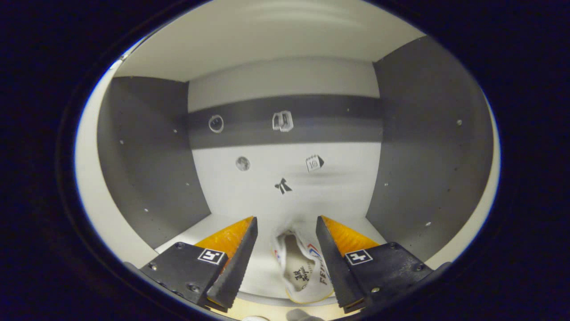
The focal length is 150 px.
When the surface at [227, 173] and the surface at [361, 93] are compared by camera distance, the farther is the surface at [227, 173].
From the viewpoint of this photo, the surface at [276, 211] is 37.1 centimetres away.
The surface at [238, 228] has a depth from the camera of 11.6 centimetres.
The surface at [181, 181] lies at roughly 28.9 centimetres from the camera.
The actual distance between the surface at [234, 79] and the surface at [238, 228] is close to 34.8 centimetres.
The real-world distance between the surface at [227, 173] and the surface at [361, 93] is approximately 39.4 centimetres.
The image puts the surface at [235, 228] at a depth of 11.4 centimetres.
